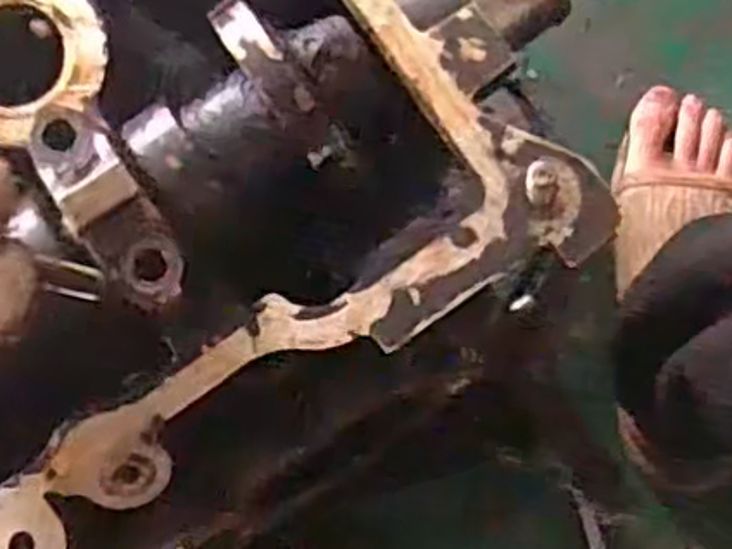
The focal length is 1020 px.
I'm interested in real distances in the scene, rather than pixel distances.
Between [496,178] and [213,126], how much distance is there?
6.2 cm

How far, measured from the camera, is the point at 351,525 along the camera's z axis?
76.1 centimetres

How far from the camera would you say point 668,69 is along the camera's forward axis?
0.762 metres

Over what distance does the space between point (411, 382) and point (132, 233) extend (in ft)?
1.801

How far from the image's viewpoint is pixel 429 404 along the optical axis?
752 mm

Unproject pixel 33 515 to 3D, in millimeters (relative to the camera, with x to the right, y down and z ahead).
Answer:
(-74, 55, 235)

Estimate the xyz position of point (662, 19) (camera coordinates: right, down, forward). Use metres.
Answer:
(0.224, -0.191, 0.764)

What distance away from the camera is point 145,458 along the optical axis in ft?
0.787

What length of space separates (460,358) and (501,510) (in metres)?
0.118

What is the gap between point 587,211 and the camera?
0.222 meters

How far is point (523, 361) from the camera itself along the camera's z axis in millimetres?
729

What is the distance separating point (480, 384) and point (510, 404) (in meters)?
0.026

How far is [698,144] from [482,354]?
0.694ft

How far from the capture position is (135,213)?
8.53 inches

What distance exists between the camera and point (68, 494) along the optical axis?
0.771ft

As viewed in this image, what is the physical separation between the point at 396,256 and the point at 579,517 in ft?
1.758

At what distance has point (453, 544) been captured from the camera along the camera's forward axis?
29.50 inches

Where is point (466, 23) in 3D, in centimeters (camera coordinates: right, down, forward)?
(2.3, -5.6, 23.3)
